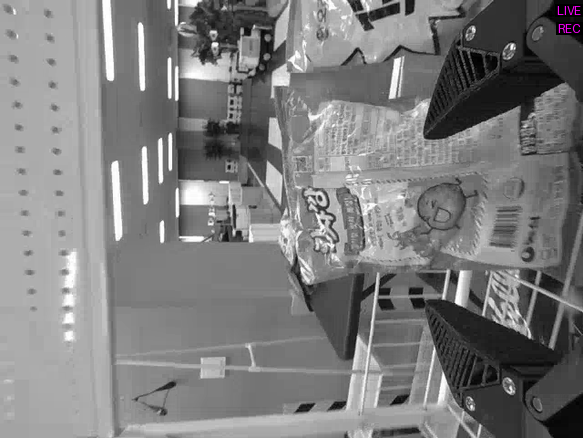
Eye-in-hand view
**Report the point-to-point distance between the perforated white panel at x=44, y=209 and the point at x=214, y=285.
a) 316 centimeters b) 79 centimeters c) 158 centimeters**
c)

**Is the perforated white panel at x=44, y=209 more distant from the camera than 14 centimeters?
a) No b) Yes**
b)

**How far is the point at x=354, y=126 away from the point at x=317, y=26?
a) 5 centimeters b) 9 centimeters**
b)

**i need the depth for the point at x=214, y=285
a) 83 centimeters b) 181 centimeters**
b)

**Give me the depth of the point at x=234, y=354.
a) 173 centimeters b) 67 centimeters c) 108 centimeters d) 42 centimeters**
a)

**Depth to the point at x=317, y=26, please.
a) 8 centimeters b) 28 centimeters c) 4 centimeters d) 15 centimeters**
b)

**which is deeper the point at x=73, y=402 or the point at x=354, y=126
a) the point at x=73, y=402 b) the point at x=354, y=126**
a)

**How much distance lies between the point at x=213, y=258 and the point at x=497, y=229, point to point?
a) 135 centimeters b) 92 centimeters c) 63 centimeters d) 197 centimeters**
d)

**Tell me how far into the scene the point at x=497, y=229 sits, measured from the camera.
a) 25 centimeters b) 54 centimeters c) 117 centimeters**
a)

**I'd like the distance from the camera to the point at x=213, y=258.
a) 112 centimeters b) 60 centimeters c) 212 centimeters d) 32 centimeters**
c)

